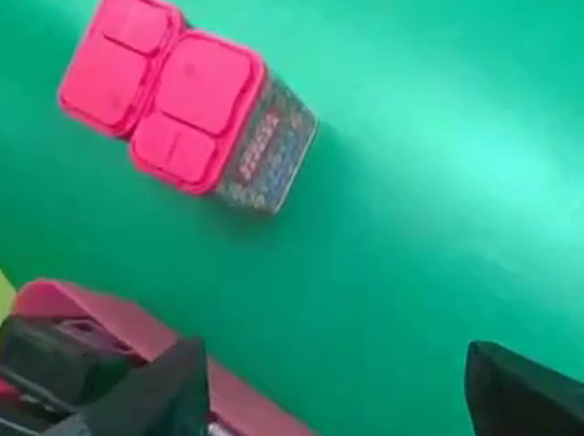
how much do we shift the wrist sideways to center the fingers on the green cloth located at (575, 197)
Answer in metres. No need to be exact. 0.12 m right.
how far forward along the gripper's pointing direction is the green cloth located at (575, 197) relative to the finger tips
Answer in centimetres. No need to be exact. 17 cm forward.
